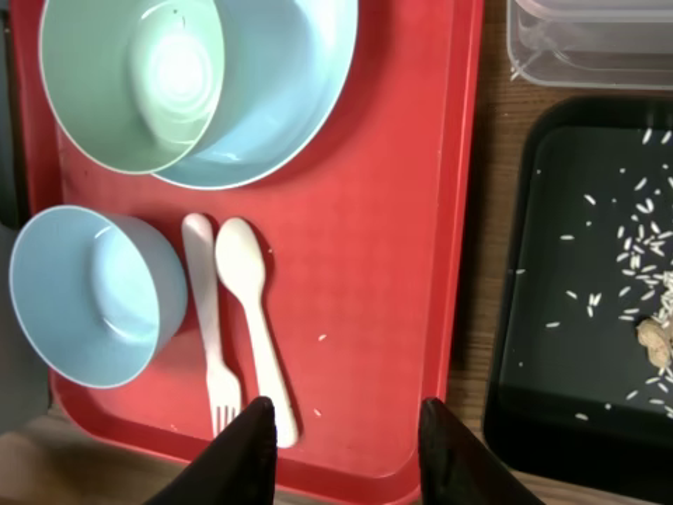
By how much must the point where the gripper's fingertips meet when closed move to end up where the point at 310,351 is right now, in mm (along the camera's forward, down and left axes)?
(202, 30, 19)

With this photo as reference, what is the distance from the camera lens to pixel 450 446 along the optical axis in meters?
0.07

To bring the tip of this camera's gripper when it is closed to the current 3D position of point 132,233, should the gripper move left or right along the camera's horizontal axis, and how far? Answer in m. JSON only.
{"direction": "left", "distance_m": 0.125}

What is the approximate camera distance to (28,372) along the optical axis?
36.5 centimetres

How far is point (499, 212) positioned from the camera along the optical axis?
0.25 metres

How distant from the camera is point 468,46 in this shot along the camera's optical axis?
22.3cm

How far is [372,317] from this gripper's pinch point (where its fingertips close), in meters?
0.19

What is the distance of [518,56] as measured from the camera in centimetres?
22.4

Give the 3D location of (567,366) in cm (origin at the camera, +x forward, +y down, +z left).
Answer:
(25.0, 6.4, -12.9)

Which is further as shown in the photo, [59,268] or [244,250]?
[59,268]

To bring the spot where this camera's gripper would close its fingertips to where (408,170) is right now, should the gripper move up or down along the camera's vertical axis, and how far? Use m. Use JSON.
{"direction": "up", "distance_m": 0.081}

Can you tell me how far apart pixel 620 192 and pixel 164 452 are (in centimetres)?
34.5

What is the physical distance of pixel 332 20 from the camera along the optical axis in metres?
0.24

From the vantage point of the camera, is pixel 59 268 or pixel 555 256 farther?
pixel 59 268

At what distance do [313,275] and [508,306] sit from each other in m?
0.12

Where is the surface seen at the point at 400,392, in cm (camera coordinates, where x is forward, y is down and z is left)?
(28.3, 8.7, -4.0)

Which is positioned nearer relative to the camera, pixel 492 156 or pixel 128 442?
pixel 492 156

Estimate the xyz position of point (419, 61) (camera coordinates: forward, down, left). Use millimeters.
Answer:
(243, -103, -45)

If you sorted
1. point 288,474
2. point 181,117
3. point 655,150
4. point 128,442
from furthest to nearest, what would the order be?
1. point 128,442
2. point 288,474
3. point 181,117
4. point 655,150

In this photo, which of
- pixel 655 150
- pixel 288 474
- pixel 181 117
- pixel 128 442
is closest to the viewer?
pixel 655 150

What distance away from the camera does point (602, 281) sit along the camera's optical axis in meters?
0.24

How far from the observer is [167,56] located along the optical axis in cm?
28.2

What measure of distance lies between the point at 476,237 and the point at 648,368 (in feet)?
0.37

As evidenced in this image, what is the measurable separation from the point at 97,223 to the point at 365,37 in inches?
8.46

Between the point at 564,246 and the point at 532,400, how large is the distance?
9.2 cm

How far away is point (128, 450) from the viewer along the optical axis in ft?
1.21

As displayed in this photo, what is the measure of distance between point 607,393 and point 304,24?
0.27 m
